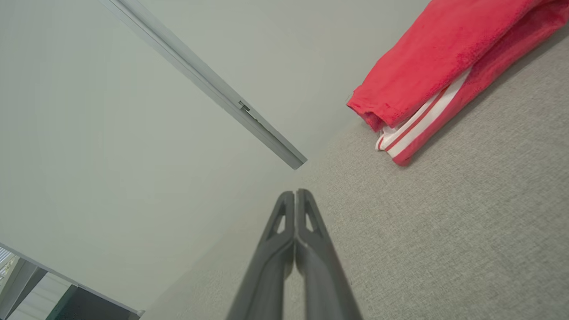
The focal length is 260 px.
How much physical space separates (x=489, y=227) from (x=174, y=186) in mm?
840

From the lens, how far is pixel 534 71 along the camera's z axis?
22.1 cm

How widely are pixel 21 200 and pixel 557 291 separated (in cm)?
129.0

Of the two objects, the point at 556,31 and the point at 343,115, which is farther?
the point at 343,115

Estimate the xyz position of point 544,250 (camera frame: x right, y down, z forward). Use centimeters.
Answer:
(14.3, 4.9, 13.3)

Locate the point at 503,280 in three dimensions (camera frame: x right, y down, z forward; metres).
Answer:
(0.123, 0.067, 0.138)

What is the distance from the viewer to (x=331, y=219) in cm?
27.9

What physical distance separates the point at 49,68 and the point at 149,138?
0.296 meters

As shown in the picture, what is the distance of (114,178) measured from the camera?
83.7 centimetres

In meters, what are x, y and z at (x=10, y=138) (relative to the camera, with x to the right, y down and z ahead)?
(-0.827, -0.065, 0.782)

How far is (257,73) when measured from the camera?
685mm

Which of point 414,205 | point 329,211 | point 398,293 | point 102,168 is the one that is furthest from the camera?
point 102,168

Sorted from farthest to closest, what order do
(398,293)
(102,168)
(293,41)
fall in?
1. (102,168)
2. (293,41)
3. (398,293)

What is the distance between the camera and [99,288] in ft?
3.526

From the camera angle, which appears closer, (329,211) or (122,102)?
(329,211)

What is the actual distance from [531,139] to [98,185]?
1.032 meters

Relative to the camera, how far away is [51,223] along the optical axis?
3.032 feet

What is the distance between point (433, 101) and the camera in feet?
0.793

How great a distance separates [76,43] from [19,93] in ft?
0.798

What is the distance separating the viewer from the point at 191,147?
785mm

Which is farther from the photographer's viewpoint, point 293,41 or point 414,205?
point 293,41

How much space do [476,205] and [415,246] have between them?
0.051 metres

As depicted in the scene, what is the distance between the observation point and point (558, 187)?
14.8cm
